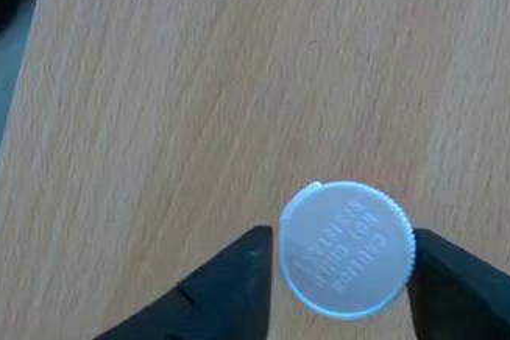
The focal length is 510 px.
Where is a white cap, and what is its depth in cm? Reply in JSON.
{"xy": [345, 250], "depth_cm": 9.8}
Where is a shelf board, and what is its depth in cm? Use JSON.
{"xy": [495, 64], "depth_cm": 15.4}
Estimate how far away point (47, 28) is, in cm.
16.7
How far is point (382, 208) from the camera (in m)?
0.097
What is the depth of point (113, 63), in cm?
16.6
